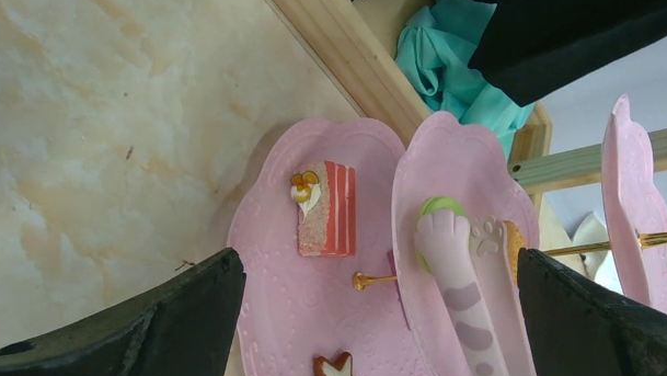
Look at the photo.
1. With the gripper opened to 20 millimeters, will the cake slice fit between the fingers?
No
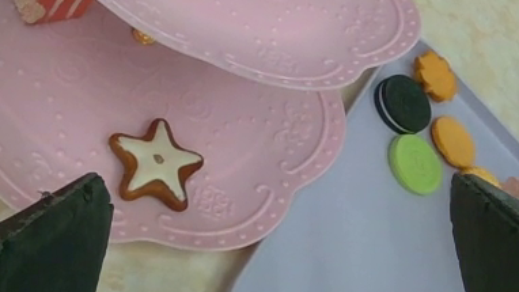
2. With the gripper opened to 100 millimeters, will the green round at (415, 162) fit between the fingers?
Yes
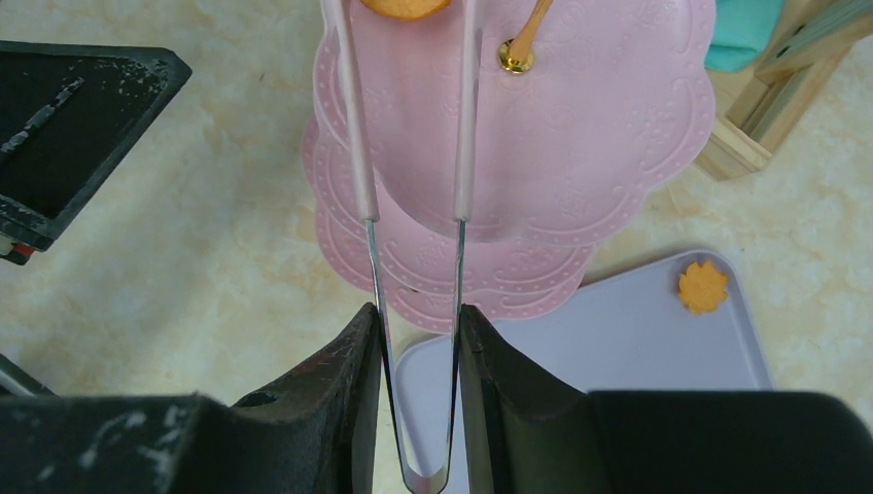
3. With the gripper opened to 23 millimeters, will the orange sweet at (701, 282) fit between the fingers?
No
